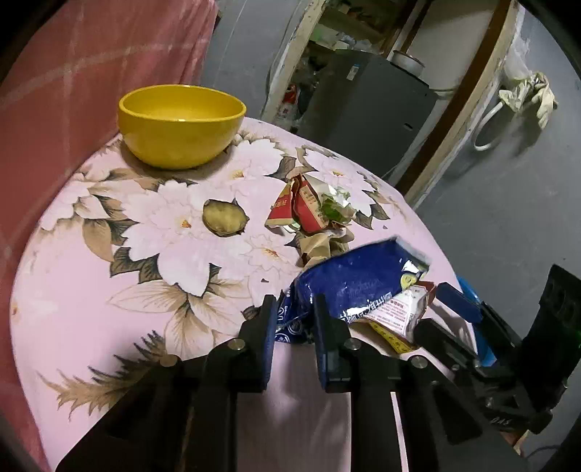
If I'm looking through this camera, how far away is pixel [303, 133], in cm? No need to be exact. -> Roughly 132 cm.
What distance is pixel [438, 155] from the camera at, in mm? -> It's roughly 732 mm from the lens.
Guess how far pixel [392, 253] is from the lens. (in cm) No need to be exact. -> Estimated at 15 cm.
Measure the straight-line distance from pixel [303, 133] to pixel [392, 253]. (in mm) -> About 1382 mm apart.
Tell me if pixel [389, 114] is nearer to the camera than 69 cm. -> no
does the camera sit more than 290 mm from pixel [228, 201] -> no
